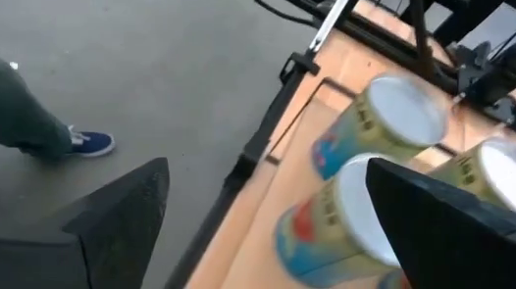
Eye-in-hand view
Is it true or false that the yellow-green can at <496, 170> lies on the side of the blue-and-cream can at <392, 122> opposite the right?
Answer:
false
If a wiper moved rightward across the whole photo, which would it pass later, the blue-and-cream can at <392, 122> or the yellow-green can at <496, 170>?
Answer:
the yellow-green can
